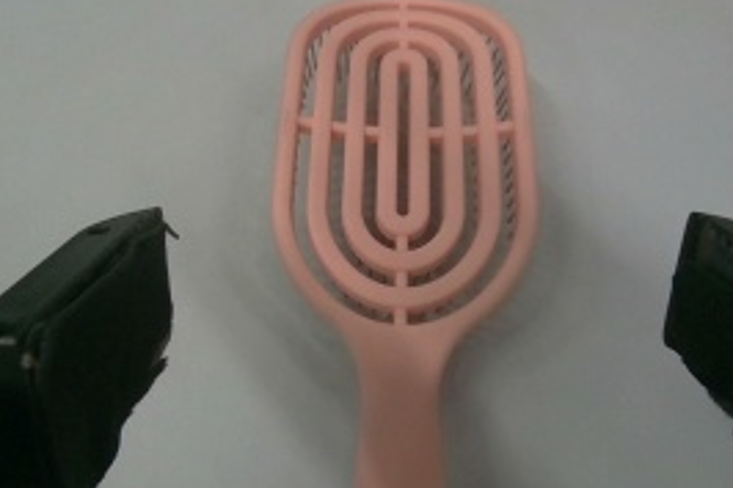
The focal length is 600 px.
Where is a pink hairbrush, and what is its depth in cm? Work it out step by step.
Pixel: (403, 186)
Edges: (290, 268), (522, 268)
Size in pixels = 522 - 290 = 232 px
True size: about 6.0 cm
Distance from the camera = focal length * true size / size in pixels = 600 * 6.0 / 232 = 15.5 cm
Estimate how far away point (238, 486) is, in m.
0.17
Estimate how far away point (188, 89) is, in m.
0.22
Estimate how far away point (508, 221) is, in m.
0.17
